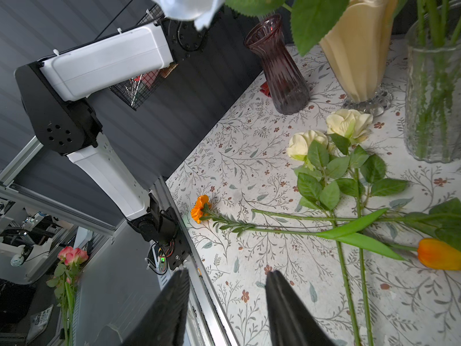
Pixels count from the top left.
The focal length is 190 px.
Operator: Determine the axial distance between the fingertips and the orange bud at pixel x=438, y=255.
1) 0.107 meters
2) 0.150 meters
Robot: 1)
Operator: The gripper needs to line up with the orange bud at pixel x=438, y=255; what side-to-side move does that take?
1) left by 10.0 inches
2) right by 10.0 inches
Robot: 2)
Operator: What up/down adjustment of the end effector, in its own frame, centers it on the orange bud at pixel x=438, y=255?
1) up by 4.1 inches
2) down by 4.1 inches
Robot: 2)
